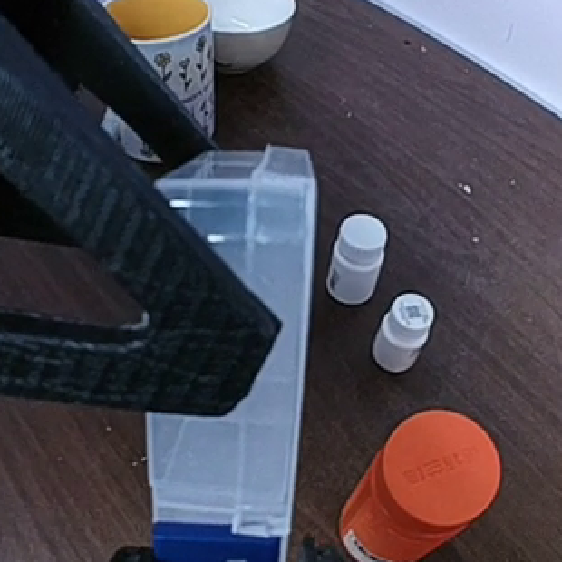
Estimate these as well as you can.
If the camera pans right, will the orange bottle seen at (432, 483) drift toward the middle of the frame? yes
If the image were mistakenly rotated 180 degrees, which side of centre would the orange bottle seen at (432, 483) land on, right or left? left
